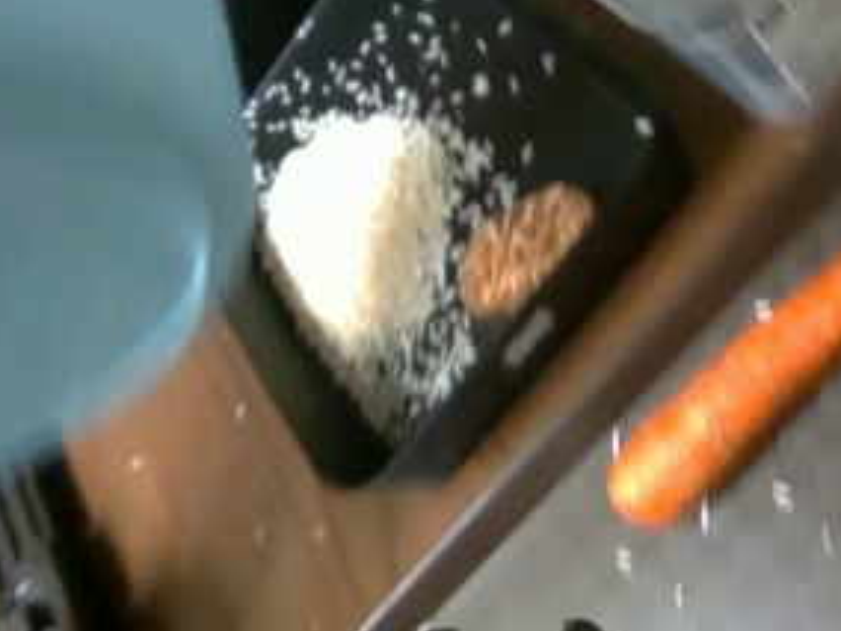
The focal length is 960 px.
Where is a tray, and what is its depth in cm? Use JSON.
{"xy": [578, 111], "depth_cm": 37.6}
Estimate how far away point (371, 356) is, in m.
0.411
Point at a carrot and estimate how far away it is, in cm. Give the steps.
Pixel: (703, 433)
Edge pixels: (757, 323), (815, 387)
Span in pixels = √((815 − 757)² + (387 − 323)²) = 86 px
True span ≈ 2.6 cm
Distance from the camera = focal length × true span / span in pixels = 960 × 2.6 / 86 = 29.0 cm
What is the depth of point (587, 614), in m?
0.325
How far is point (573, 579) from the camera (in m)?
0.331
